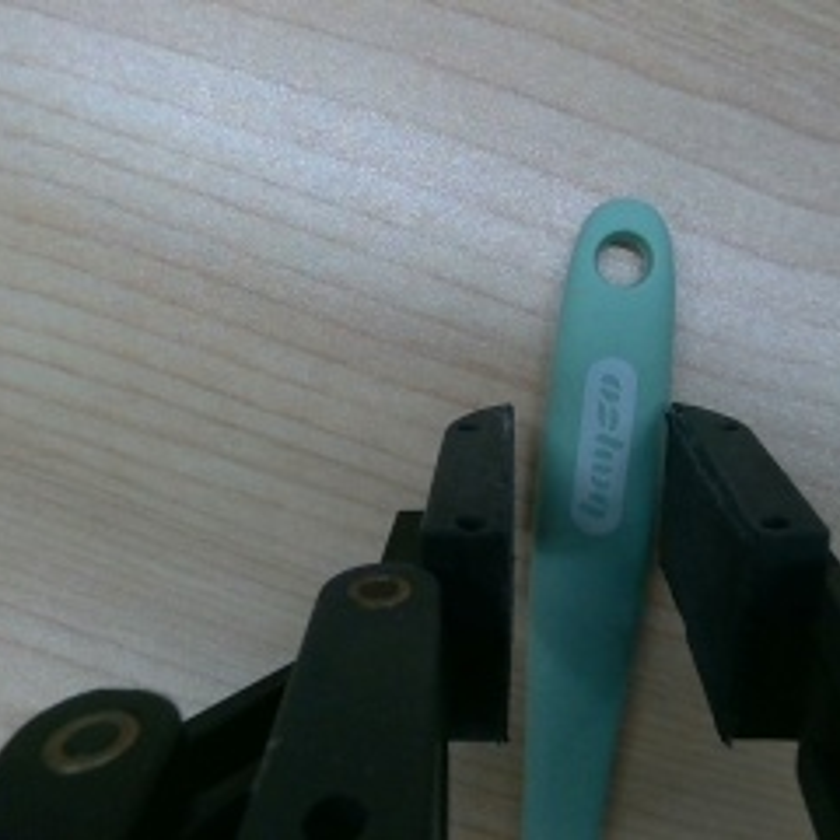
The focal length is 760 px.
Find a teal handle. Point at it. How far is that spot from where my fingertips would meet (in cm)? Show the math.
Where the fingertips would meet: pixel (587, 463), depth ~ 11.2 cm
Teal handle: pixel (614, 348), depth ~ 9.1 cm
Ahead = object depth - fingertip depth = 9.1 - 11.2 = -2.1 cm
Right of the fingertips ~ 0.2 cm
Down from the fingertips ~ -1.5 cm
Total distance = sqrt(ahead**2 + right**2 + down**2) = sqrt((-2.1)**2 + 0.2**2 + (-1.5)**2) = 2.6 cm
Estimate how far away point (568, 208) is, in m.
0.113
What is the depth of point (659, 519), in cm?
9.5
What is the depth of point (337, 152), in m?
0.113
